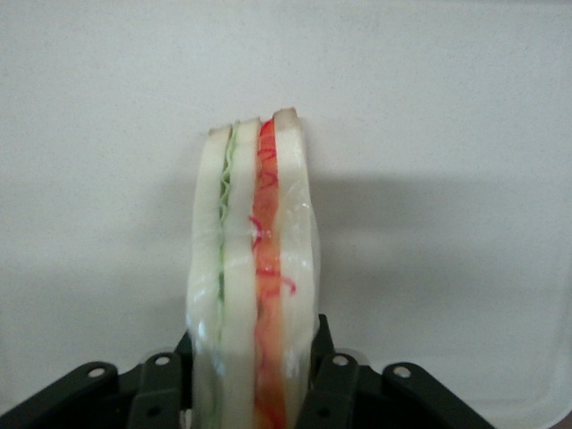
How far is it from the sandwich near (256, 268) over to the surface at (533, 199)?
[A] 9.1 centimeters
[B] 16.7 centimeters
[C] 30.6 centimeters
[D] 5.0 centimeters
B
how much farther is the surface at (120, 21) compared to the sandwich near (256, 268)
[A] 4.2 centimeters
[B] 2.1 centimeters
A
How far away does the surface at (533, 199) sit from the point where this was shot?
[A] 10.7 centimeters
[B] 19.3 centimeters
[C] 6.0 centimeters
B
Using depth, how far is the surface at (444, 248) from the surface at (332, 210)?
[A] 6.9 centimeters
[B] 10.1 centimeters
A
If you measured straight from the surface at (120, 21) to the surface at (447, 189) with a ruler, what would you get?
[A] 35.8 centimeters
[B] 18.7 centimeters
B
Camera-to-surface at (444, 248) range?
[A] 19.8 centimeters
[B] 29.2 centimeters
A
